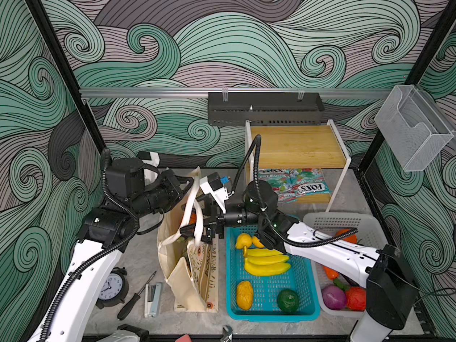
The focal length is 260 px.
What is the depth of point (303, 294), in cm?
81.4
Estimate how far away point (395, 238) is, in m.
1.050
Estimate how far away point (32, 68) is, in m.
0.767
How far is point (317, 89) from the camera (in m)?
0.972
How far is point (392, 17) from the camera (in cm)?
79.3
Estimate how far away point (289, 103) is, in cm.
97.1
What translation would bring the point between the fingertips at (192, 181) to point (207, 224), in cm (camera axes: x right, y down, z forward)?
4.5, 9.8, -10.2
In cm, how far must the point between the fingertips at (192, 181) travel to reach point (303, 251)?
31.5
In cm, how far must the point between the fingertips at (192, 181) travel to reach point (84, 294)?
35.2
